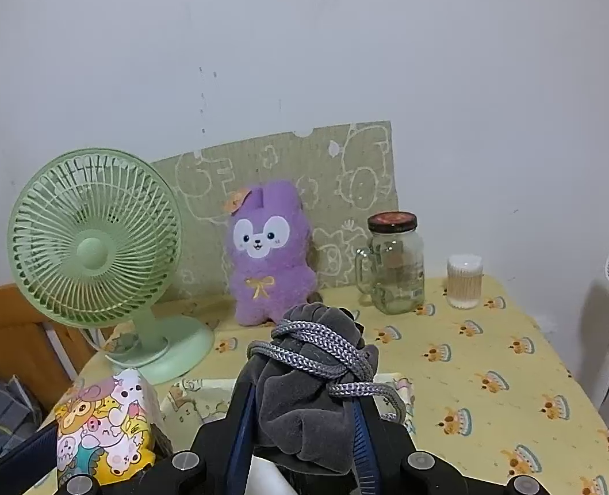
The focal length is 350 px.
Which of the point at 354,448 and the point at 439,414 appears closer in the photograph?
the point at 354,448

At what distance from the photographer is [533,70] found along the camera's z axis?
48.0 centimetres

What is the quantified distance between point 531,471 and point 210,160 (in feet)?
2.012

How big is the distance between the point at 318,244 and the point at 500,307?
320mm

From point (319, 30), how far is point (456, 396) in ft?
1.817

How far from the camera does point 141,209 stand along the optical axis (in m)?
0.368

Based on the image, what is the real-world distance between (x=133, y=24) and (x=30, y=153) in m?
0.347

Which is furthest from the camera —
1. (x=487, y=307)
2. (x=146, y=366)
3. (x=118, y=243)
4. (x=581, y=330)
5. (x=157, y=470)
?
(x=581, y=330)

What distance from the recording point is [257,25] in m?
0.499

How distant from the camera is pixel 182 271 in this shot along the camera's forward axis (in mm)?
647

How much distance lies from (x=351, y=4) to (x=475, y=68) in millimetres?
226

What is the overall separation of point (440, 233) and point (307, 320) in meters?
0.527

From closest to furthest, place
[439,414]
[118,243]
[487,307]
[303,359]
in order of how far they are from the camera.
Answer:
[303,359] → [439,414] → [118,243] → [487,307]

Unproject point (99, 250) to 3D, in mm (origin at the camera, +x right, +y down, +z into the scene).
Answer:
(-218, -4, 334)

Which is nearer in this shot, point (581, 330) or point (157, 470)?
point (157, 470)

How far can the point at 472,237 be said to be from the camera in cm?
58.8

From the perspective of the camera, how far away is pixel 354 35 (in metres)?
0.498

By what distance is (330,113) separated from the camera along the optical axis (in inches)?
21.41

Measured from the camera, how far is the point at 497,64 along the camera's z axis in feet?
1.597

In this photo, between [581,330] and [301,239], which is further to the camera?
[581,330]

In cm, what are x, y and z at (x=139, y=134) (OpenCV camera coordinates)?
(-29.1, -21.1, 56.6)

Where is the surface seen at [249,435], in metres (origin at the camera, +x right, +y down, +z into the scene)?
(-0.016, 0.054, 0.092)

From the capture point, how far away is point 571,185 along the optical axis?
21.08 inches
